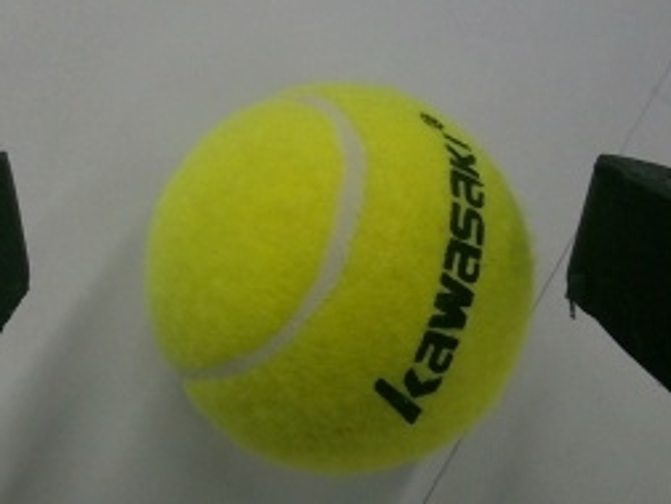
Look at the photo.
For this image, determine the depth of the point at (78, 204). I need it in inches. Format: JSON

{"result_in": 5.1}

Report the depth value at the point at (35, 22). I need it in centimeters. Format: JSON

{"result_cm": 13.6}

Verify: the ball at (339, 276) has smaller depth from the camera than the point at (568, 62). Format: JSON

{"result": true}

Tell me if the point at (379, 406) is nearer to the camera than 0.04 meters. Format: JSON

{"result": false}

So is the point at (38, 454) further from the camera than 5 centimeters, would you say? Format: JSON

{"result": true}

